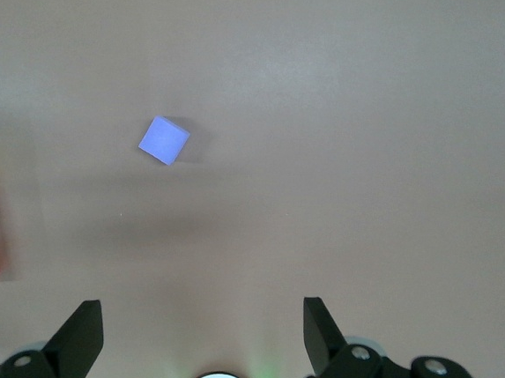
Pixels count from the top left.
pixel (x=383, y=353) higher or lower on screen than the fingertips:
lower
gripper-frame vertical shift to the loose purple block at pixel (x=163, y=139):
0.080 m up
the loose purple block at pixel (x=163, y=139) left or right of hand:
left
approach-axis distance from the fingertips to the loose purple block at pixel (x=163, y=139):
0.407 m
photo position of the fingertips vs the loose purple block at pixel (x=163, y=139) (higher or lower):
lower
